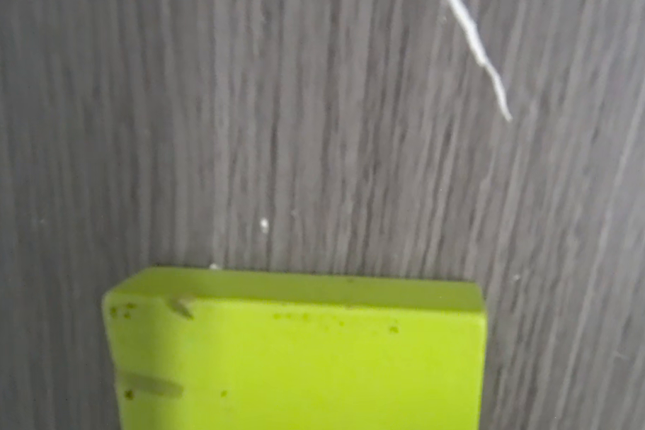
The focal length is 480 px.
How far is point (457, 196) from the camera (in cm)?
7.6
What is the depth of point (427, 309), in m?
0.07
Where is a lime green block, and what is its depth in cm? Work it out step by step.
Position in the image: (311, 377)
Edges: (114, 368), (480, 388)
Span in the image = sqrt((480 - 114)^2 + (388 - 368)^2) = 367 px
True span ≈ 5.8 cm
Distance from the camera = focal length * true span / span in the image = 480 * 5.8 / 367 = 7.6 cm
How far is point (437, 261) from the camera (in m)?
0.08
